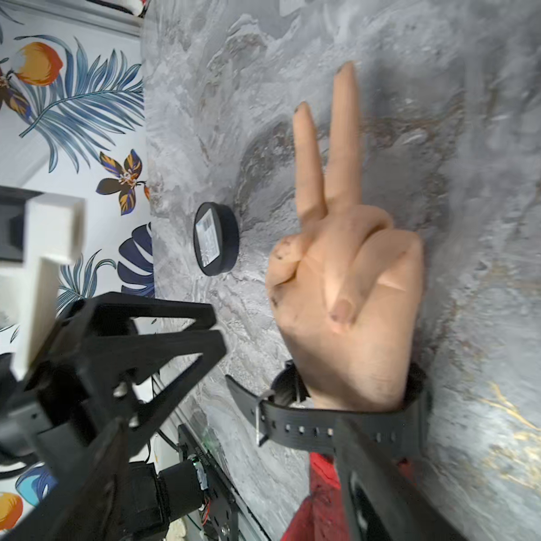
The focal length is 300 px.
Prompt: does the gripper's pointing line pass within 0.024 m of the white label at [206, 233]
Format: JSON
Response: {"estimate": false}

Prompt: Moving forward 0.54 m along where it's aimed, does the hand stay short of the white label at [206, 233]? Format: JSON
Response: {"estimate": false}

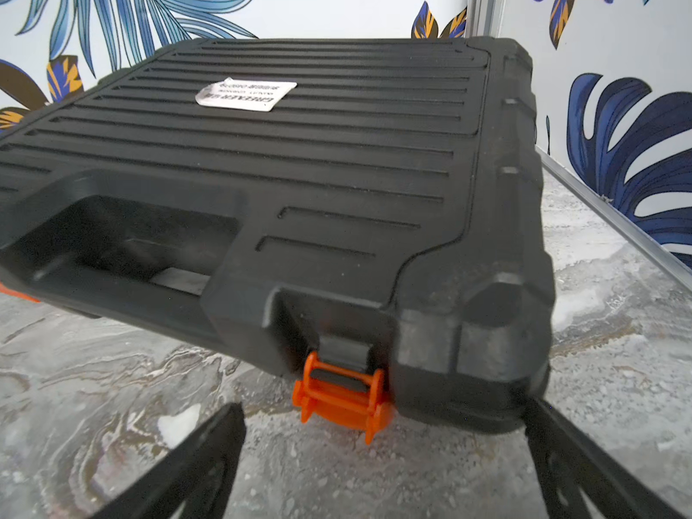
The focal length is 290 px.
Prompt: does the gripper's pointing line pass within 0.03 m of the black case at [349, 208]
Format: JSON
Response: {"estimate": false}

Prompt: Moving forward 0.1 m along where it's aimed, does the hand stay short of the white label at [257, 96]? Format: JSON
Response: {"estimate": true}

